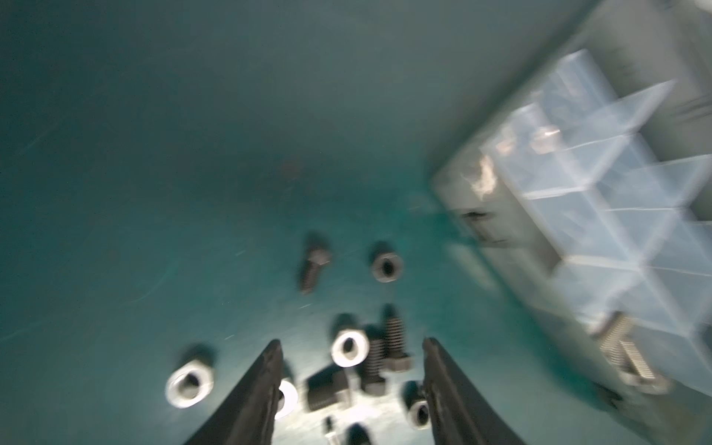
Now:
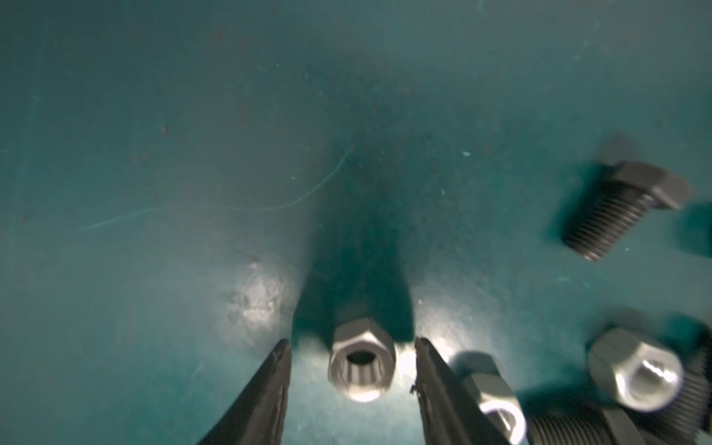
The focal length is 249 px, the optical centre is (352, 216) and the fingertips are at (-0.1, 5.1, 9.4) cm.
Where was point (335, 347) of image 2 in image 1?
[177, 378]
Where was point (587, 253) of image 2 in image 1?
[303, 291]
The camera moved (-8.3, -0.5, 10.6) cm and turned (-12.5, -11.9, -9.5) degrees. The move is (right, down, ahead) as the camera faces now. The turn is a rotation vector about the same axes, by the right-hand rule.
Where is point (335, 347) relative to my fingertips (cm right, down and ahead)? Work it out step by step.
Same point in image 1: (177, 378)
Lens distortion: small
Corrected for the turn = (177, 378) rotated by (12.5, 11.9, 9.5) degrees = (242, 276)
Disparity in x = 242 - 335 = -93 px
Pixels from centre = 242 - 352 = -110 px
Depth = (focal length * move right - pixels from centre * move ahead) / disparity = (249 * (-8.3) - (-110) * 10.6) / (-93) = (-2066.7 - (-1166)) / (-93) = -900.7 / (-93) = 9.7 cm
Right of the camera ~ -0.7 cm
Down from the camera ~ 4.8 cm
Offset = (right, down, depth) - fingertips = (-0.7, 4.8, 9.7) - (-0.1, 5.1, 9.4) = (-0.6, -0.3, 0.3) cm
Between the fingers? yes
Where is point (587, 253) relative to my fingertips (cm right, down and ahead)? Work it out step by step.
Same point in image 1: (303, 291)
Lens distortion: small
Corrected for the turn = (303, 291) rotated by (12.5, 11.9, 9.5) degrees = (350, 229)
Disparity in x = 350 - 587 = -237 px
Pixels from centre = 350 - 352 = -2 px
Depth = (focal length * move right - pixels from centre * move ahead) / disparity = (249 * (-8.3) - (-2) * 10.6) / (-237) = (-2066.7 - (-21.2)) / (-237) = -2045.5 / (-237) = 8.6 cm
Right of the camera = (x - centre x) * depth / focal length = (587 - 352) * 8.6 / 249 = 8.1 cm
Down from the camera = (y - centre y) * depth / focal length = (253 - 216) * 8.6 / 249 = 1.3 cm
Offset = (right, down, depth) - fingertips = (8.1, 1.3, 8.6) - (-0.1, 5.1, 9.4) = (8.2, -3.8, -0.8) cm
Between the fingers? no
